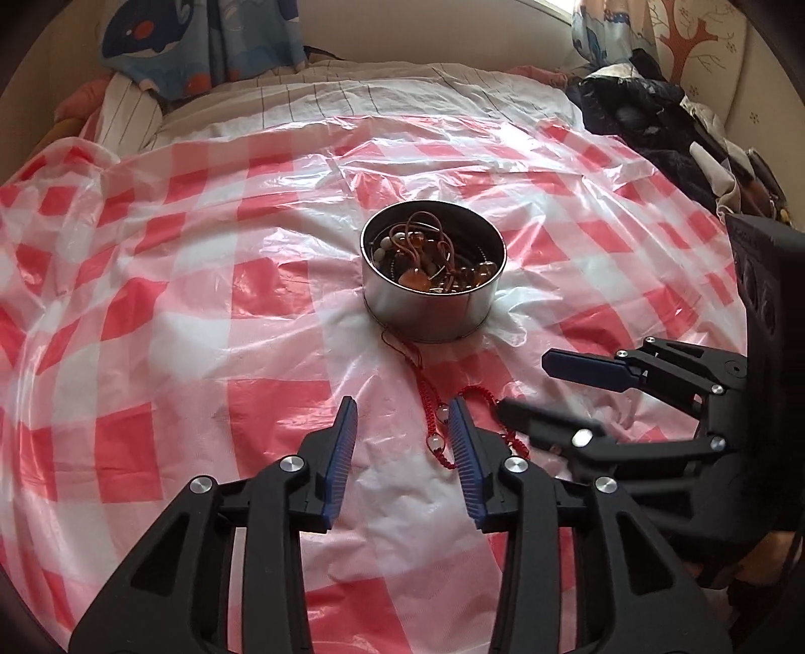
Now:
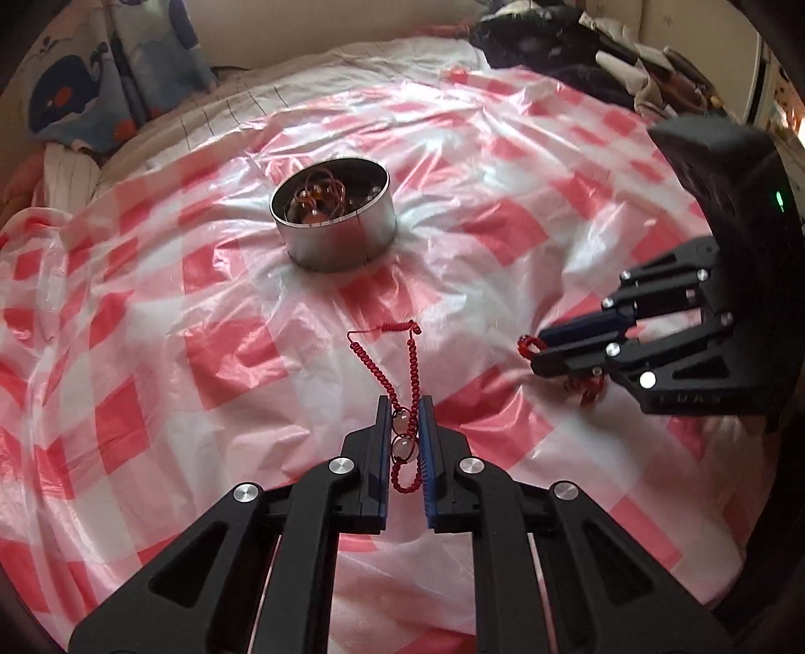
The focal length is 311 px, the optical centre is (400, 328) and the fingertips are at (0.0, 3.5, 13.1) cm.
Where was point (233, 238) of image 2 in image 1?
[301, 259]
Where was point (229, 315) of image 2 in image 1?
[288, 373]
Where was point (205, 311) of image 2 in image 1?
[258, 360]
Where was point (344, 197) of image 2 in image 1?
[451, 259]
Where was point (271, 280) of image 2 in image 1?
[342, 333]
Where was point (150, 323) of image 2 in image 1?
[184, 349]
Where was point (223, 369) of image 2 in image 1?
[274, 447]
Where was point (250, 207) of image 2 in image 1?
[328, 224]
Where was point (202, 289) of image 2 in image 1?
[254, 318]
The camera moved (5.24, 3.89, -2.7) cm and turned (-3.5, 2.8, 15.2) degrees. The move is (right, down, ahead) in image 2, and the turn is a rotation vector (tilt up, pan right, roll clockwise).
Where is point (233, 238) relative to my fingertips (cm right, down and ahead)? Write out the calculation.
Match in image 1: (301, 259)
Lens distortion: too large to triangulate
Depth ≈ 24.1 cm
Right of the camera ≈ -15.0 cm
Down from the camera ≈ -8.1 cm
From the fingertips = (right, down, depth) − fingertips = (-15.0, -8.1, 24.1) − (0.0, 3.5, 13.1) = (-15.0, -11.6, 11.0) cm
Between the fingers? no
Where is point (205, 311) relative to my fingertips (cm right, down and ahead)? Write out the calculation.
Match in image 1: (258, 360)
Lens distortion: too large to triangulate
Depth ≈ 18.0 cm
Right of the camera ≈ -13.1 cm
Down from the camera ≈ -1.1 cm
From the fingertips = (right, down, depth) − fingertips = (-13.1, -1.1, 18.0) − (0.0, 3.5, 13.1) = (-13.1, -4.6, 4.9) cm
Between the fingers? no
